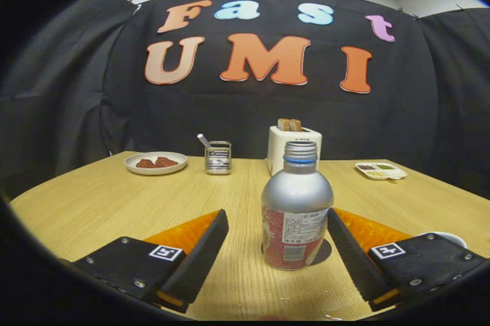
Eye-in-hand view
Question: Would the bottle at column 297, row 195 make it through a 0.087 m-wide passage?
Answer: Yes.

